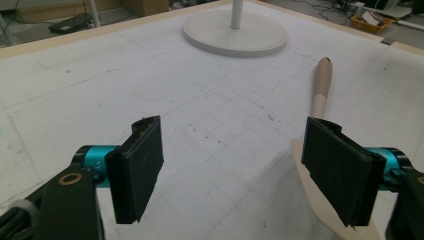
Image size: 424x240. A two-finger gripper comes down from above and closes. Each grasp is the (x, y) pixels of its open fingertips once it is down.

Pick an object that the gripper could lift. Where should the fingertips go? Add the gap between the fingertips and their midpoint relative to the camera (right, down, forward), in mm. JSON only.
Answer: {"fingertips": [[306, 82], [336, 90]], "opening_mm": 41, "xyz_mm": [154, -45, 302]}

